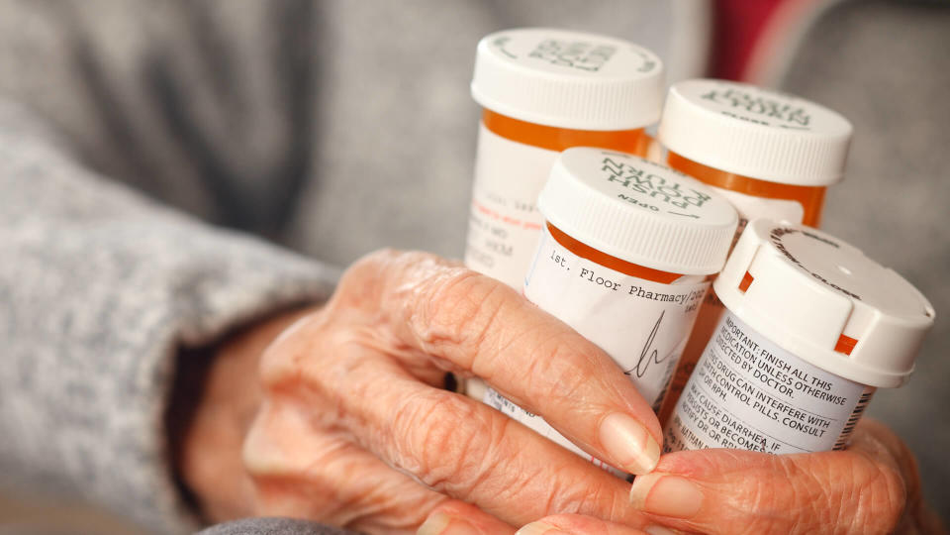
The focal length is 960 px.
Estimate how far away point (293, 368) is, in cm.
22.2
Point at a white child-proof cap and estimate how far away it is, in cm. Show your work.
Position in the image: (825, 302)
Edges: (732, 253), (916, 350)
Apparent size = √((916 - 732)² + (350 - 253)²) = 208 px
Real size ≈ 3.8 cm
Distance = focal length × real size / apparent size = 960 × 3.8 / 208 = 17.5 cm
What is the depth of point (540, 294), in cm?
19.0
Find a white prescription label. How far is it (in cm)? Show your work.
Position in the image: (611, 323)
Edges: (525, 295), (684, 343)
Apparent size = √((684 - 525)² + (343 - 295)²) = 166 px
Real size ≈ 3.2 cm
Distance = focal length × real size / apparent size = 960 × 3.2 / 166 = 18.5 cm
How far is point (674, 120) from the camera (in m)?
0.204
